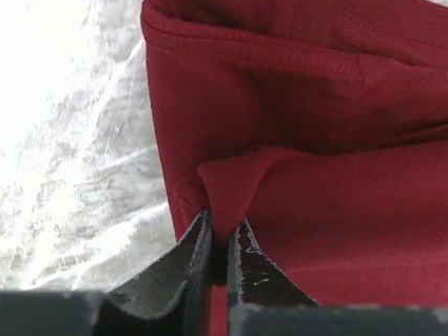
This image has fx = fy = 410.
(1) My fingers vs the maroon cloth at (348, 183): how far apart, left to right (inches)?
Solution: In the left-right direction, the maroon cloth at (348, 183) is displaced from the claw by 1.9 inches to the right.
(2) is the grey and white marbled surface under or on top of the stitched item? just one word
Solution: under
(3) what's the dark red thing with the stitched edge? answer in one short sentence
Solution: it's a piece of folded fabric, maybe a garment.
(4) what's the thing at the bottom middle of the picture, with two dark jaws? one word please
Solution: gripper
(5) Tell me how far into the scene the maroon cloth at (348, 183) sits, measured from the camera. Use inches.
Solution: The camera depth at the maroon cloth at (348, 183) is 6.6 inches.
